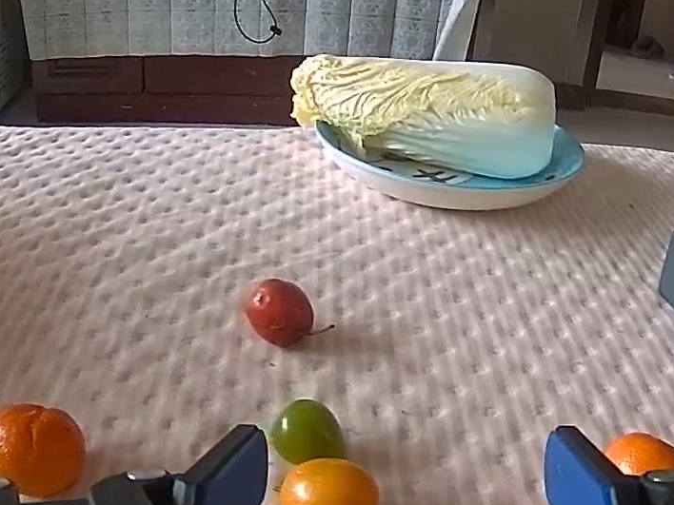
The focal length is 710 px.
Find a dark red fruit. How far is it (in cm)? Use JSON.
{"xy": [280, 310], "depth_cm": 33.0}
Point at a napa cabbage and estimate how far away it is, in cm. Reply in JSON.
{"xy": [425, 112], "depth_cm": 49.2}
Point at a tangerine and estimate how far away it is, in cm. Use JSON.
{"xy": [35, 450], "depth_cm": 22.8}
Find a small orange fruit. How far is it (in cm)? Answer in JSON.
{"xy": [329, 501], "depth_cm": 23.6}
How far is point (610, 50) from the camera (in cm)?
326.3
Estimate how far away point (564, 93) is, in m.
2.304
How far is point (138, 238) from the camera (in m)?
0.410
